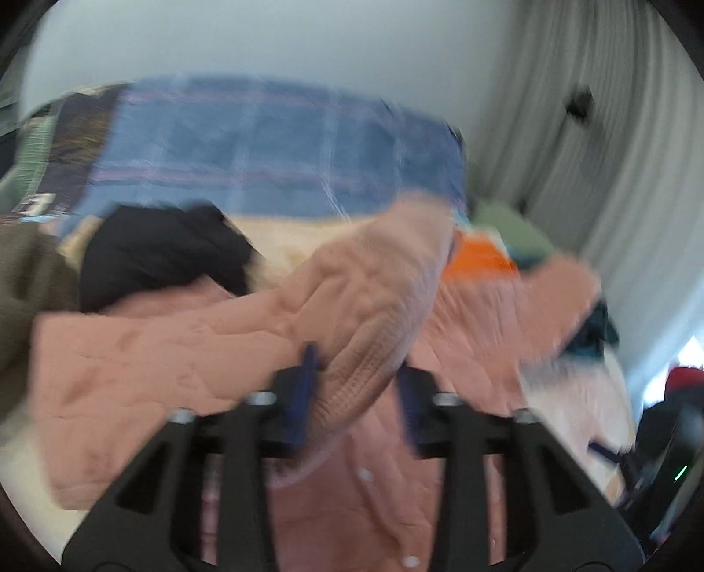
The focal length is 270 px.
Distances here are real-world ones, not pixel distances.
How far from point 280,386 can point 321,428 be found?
0.028 meters

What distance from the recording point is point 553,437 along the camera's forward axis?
0.167ft

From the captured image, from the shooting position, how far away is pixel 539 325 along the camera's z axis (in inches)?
13.14

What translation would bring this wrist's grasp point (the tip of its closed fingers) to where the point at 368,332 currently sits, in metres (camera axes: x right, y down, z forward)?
(0.007, -0.014, -0.023)

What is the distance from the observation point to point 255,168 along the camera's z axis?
32.82 inches

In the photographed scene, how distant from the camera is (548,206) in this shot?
1.031 meters

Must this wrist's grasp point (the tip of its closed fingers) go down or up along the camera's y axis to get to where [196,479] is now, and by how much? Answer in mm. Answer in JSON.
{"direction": "down", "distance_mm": 20}

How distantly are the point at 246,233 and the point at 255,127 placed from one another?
0.505 m

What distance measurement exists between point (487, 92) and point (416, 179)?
90.1 centimetres

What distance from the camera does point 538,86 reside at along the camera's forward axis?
0.885 metres

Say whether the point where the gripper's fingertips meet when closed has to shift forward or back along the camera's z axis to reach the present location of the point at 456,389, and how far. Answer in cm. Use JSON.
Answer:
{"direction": "forward", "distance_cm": 14.2}

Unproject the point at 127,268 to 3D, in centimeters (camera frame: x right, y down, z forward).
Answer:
(-24.2, -1.3, 21.8)

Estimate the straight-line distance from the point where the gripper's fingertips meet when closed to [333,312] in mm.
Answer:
23

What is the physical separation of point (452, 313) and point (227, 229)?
32.0 centimetres

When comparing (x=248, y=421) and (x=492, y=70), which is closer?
(x=248, y=421)

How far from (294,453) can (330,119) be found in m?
1.100

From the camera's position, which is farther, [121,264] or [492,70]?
[492,70]

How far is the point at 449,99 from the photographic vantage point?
3.868 ft

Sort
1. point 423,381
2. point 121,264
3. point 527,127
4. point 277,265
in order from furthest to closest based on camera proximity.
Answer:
point 527,127 > point 277,265 > point 121,264 > point 423,381

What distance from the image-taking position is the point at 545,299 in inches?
14.52

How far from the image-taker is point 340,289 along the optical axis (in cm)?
12.7

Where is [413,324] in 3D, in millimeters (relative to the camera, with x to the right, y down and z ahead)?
(26, 18, 111)

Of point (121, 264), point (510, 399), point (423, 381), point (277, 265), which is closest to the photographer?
point (423, 381)

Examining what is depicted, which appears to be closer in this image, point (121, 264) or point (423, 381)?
point (423, 381)

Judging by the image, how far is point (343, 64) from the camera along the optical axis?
930 millimetres

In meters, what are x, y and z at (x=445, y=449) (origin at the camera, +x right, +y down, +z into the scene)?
(0.027, 0.049, 0.064)

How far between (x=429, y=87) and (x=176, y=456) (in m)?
1.565
